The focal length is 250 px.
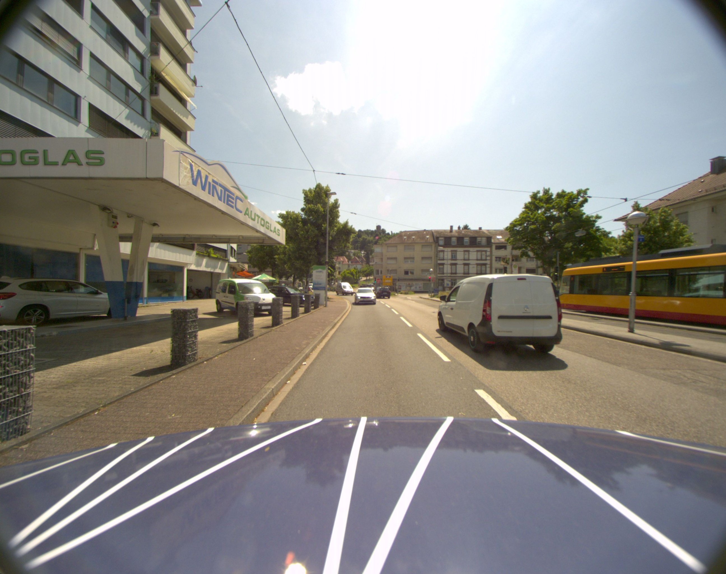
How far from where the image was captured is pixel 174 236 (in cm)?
1247

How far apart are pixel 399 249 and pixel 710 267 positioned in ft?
179

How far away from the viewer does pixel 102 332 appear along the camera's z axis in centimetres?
785

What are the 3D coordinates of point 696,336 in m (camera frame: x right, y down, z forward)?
(11.57, 1.61, 8.89)

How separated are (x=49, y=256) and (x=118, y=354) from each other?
442 inches

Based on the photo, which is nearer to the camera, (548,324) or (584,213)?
(548,324)

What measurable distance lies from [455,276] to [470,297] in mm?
58514

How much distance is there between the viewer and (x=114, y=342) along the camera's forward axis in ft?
21.8

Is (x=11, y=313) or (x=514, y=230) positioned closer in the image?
(x=11, y=313)

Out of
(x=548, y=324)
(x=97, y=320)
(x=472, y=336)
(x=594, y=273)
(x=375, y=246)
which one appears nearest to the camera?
(x=548, y=324)

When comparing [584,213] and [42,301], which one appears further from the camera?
[584,213]

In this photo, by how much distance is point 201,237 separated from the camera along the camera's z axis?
12.5m

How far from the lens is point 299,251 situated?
29.1m

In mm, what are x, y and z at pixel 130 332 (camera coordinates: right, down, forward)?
(-7649, 1382, 8346)

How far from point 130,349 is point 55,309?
18.6 ft

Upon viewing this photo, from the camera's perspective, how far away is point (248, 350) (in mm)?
6260

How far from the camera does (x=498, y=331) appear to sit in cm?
477

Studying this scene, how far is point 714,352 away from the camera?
5.93 m

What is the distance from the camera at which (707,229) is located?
22928 millimetres

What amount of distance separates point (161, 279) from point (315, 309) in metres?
19.3

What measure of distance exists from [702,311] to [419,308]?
40.8ft

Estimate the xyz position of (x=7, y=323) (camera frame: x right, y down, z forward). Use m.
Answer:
(-10.67, 0.99, 7.62)

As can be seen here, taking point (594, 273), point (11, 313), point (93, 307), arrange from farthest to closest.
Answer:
point (594, 273) → point (93, 307) → point (11, 313)
